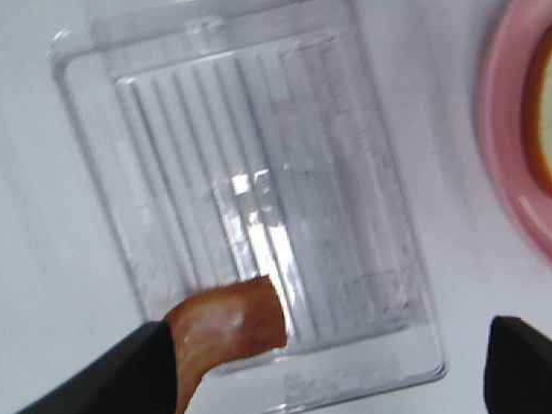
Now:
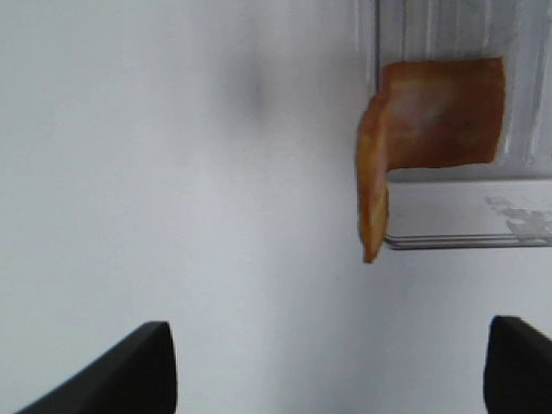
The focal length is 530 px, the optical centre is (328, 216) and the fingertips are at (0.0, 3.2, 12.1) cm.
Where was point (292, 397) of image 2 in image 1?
out of view
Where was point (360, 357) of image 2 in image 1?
out of view
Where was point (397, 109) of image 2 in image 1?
[205, 325]
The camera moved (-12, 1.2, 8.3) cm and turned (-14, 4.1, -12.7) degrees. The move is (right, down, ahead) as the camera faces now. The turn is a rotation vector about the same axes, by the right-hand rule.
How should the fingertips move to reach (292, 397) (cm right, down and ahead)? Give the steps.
Match in image 1: out of view, so can't triangulate
Estimated depth: about 27.4 cm
Right of the camera = (x - centre x) * depth / focal length = (292 - 328) * 27.4 / 530 = -1.9 cm
Down from the camera = (y - centre y) * depth / focal length = (397 - 216) * 27.4 / 530 = 9.4 cm
Offset = (right, down, depth) - fingertips = (-1.9, 9.4, 27.4) - (0.0, 3.2, 12.1) = (-1.9, 6.2, 15.3) cm
If I closed now, would that point be between the fingertips? no
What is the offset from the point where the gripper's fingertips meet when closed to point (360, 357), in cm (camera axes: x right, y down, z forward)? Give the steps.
Match in image 1: out of view, so can't triangulate
Estimated depth: about 26.6 cm
Right of the camera = (x - centre x) * depth / focal length = (360 - 328) * 26.6 / 530 = 1.6 cm
Down from the camera = (y - centre y) * depth / focal length = (357 - 216) * 26.6 / 530 = 7.1 cm
Offset = (right, down, depth) - fingertips = (1.6, 7.1, 26.6) - (0.0, 3.2, 12.1) = (1.6, 3.9, 14.5) cm
If I closed now, would that point be between the fingertips? no
